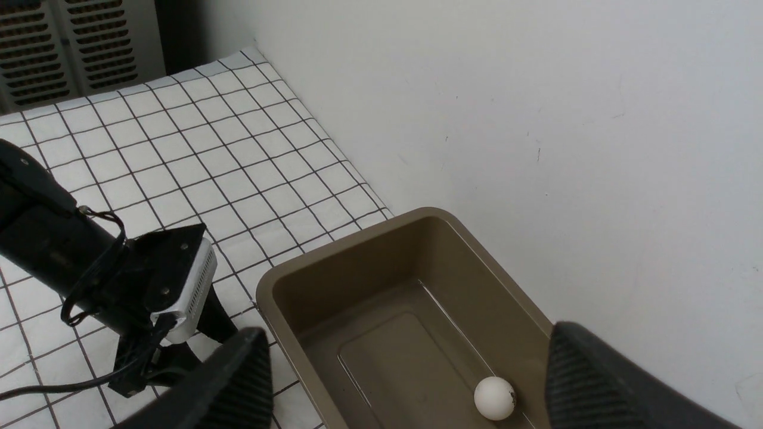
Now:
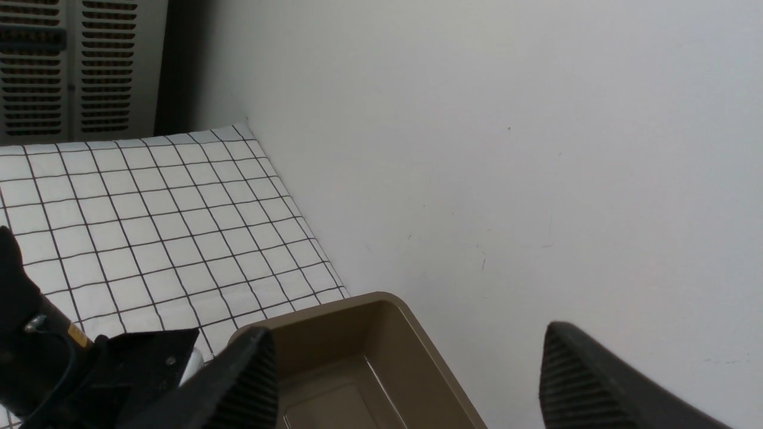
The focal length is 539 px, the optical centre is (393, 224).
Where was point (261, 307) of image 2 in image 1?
[297, 244]
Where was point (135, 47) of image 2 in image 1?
out of view
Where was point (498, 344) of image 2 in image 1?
[568, 247]
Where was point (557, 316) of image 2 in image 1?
[640, 202]
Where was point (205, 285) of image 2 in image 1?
[234, 228]
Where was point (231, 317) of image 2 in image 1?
[266, 258]
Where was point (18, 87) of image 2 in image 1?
[11, 51]
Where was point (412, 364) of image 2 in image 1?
[471, 282]
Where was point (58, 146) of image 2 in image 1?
[58, 106]
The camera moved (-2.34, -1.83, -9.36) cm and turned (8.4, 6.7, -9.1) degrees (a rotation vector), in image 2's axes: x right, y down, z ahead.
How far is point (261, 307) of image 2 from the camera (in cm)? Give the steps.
In image 1: (297, 244)
Lens distortion: small
Corrected for the turn = (297, 244) rotated by (-8.4, -6.7, 9.1) degrees = (220, 304)
Disparity in x = 220 - 261 = -41 px
Pixels from centre = 220 - 393 = -173 px
Depth = (focal length × move right - pixels from centre × move ahead) / disparity = (539 × (-2.34) - (-173) × (-9.36)) / (-41) = (-1261.26 - 1619.28) / (-41) = -2880.54 / (-41) = 70.3 cm
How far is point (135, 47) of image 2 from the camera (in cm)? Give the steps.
In image 1: out of view, so can't triangulate
Depth ≈ 94.5 cm
